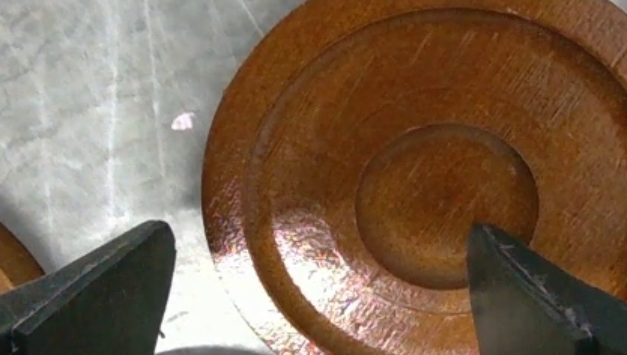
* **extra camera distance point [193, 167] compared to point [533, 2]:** 31 millimetres
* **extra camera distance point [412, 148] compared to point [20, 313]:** 50 millimetres
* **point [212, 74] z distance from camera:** 150 millimetres
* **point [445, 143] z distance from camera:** 143 millimetres
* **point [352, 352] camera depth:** 161 millimetres
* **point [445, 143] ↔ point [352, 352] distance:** 57 millimetres
